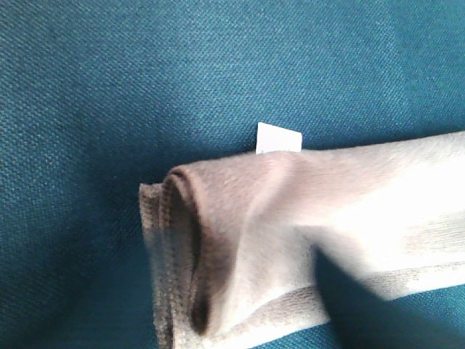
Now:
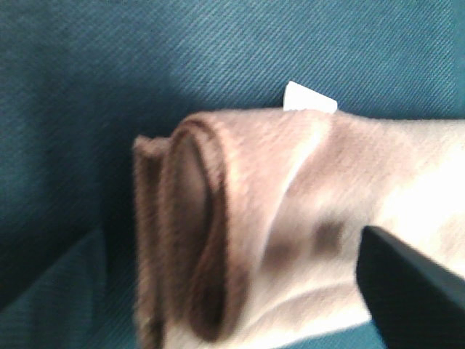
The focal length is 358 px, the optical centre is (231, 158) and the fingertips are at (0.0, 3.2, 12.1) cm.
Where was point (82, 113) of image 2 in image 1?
[98, 170]
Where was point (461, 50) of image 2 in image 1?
[410, 73]
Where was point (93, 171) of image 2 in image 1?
[108, 214]
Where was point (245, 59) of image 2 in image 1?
[219, 111]
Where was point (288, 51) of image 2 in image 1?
[254, 99]
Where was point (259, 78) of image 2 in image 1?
[232, 124]
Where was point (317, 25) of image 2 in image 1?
[276, 74]
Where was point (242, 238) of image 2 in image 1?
[215, 256]
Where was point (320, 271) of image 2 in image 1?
[296, 276]
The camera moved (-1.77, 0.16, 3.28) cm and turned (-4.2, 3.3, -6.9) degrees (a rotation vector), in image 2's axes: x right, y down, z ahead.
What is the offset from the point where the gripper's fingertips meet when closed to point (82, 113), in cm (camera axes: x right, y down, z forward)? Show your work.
Match in image 1: (98, 170)
Lens distortion: small
Without the rotation = (98, 170) rotated by (4.2, -3.3, 6.9) degrees = (75, 126)
Shift in y = 126 − 113 = 13 px
Pixels from centre = 126 − 158 = -32 px
Depth = (focal length × move down − pixels from centre × move ahead) / shift = (358 × 0.16 − (-32) × 3.28) / 13 = (57.28 − (-104.96)) / 13 = 162.24 / 13 = 12.5 cm
Right of the camera = (x − centre x) × depth / focal length = (82 − 231) × 12.5 / 358 = -5.2 cm
Down from the camera = (y − centre y) × depth / focal length = (113 − 158) × 12.5 / 358 = -1.6 cm
From the fingertips = (right, down, depth) − fingertips = (-5.2, -1.6, 12.5) − (0.0, 3.2, 12.1) = (-5.2, -4.8, 0.4) cm
If I closed now, would that point be between the fingertips? no
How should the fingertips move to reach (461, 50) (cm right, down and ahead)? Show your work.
Match in image 1: (410, 73)
Lens distortion: small
Without the rotation = (410, 73) rotated by (4.2, -3.3, 6.9) degrees = (398, 68)
Shift in x = 398 − 461 = -63 px
Pixels from centre = 398 − 231 = 167 px
Depth = (focal length × move right − pixels from centre × move ahead) / shift = (358 × (-1.77) − 167 × 3.28) / (-63) = (-633.66 − 547.76) / (-63) = -1181.42 / (-63) = 18.8 cm
Right of the camera = (x − centre x) × depth / focal length = (461 − 231) × 18.8 / 358 = 12.1 cm
Down from the camera = (y − centre y) × depth / focal length = (50 − 158) × 18.8 / 358 = -5.7 cm
From the fingertips = (right, down, depth) − fingertips = (12.1, -5.7, 18.8) − (0.0, 3.2, 12.1) = (12.1, -8.9, 6.7) cm
If I closed now, would that point be between the fingertips? no
